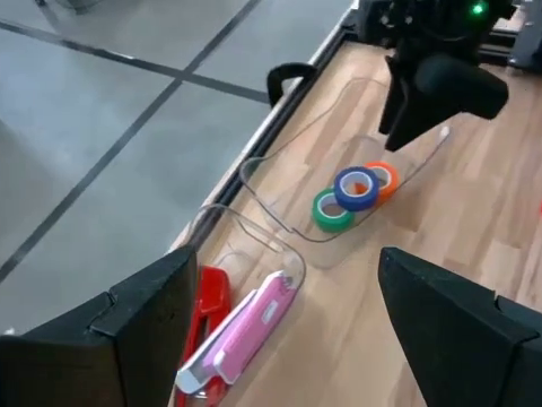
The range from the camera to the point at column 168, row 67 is 93.9 inches.
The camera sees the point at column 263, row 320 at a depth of 15.9 inches.
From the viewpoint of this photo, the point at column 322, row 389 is 16.8 inches away.
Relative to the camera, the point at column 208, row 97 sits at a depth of 83.6 inches.
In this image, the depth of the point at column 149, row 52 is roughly 99.6 inches.
